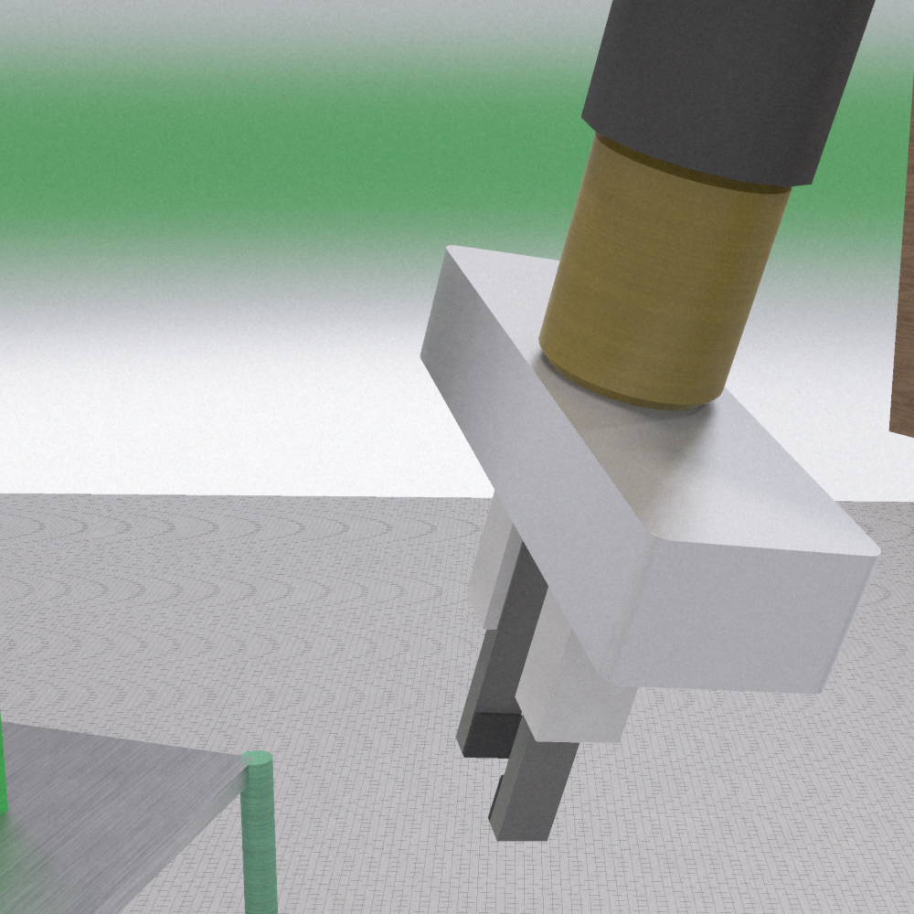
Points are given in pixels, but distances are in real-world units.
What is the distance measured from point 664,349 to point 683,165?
1.63 inches

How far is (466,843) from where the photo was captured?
98.66 inches

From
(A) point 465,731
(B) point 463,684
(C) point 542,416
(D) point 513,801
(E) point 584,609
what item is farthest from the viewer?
(B) point 463,684

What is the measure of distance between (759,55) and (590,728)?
16.0cm

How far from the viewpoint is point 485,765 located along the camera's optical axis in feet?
9.211

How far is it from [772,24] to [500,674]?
0.189 m

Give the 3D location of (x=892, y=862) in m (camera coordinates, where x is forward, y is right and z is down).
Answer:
(2.440, 0.741, 0.690)

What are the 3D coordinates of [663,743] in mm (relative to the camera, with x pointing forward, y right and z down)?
(2906, 418, 581)

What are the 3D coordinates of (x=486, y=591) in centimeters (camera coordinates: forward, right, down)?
(38.2, 0.8, 3.6)

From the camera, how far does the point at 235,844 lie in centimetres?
250.0

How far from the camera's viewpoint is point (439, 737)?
9.635ft

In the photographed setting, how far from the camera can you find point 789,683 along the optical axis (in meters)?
0.289

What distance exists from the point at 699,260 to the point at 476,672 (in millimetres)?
144

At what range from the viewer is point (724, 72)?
11.16 inches

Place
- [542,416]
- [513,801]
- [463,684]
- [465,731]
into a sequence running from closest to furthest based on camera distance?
[542,416], [513,801], [465,731], [463,684]

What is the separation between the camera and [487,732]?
0.397 m

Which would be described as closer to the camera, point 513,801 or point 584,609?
point 584,609

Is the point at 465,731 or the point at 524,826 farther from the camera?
the point at 465,731

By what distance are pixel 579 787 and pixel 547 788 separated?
241.9 cm

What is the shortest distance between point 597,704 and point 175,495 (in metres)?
4.591

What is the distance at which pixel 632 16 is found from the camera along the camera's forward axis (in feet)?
0.959

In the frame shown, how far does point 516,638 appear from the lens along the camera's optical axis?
0.386 metres
